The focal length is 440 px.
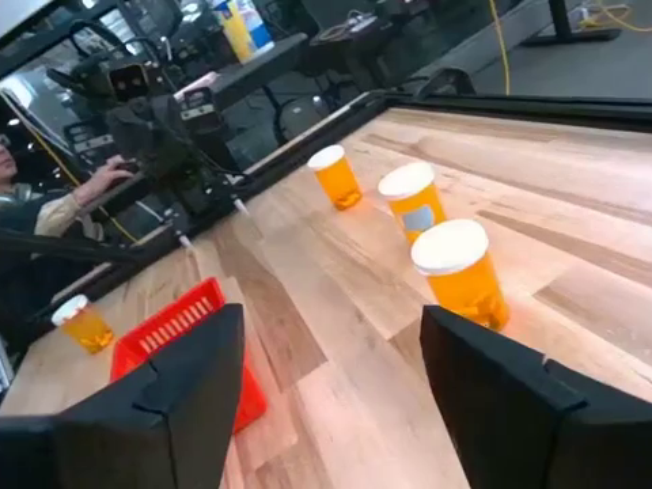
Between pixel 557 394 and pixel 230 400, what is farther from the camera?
pixel 230 400

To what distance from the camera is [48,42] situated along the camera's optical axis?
236.2cm

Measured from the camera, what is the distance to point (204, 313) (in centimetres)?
41.7

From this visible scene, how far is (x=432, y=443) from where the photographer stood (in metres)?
0.25

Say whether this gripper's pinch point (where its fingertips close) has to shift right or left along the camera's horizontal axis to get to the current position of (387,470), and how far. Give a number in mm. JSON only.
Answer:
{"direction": "right", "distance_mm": 31}

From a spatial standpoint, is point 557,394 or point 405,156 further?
point 405,156

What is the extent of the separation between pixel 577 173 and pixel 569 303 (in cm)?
14.9

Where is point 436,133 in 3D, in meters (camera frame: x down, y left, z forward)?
(-0.144, -0.142, 0.584)

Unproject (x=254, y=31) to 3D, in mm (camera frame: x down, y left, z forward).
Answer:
(-582, 197, 1193)

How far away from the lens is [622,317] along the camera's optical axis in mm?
255

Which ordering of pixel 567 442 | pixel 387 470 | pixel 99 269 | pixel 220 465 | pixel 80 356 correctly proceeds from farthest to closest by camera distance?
pixel 99 269
pixel 80 356
pixel 387 470
pixel 220 465
pixel 567 442

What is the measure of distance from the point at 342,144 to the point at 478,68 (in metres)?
3.02

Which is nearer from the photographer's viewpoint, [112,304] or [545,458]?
[545,458]

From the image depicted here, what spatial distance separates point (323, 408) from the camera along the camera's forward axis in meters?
0.30

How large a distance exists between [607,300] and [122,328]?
53.0 cm

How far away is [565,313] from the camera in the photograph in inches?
10.78

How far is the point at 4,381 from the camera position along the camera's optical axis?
1.956 feet

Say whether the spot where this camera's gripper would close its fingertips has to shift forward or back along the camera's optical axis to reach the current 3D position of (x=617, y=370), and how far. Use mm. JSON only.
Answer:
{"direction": "forward", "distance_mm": 123}

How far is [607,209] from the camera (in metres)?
0.33

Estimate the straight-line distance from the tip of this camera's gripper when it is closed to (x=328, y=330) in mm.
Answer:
260

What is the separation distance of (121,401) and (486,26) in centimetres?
384.4

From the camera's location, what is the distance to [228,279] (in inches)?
20.85

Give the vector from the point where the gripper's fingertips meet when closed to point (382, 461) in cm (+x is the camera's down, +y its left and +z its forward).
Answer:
(10.3, -2.8, 14.0)

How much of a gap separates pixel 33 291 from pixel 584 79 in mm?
2645

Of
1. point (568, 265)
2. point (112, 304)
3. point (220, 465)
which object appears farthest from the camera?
point (112, 304)

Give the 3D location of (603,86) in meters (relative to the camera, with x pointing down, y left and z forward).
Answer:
(-0.768, -1.342, 2.222)

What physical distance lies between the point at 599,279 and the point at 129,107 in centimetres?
50.1
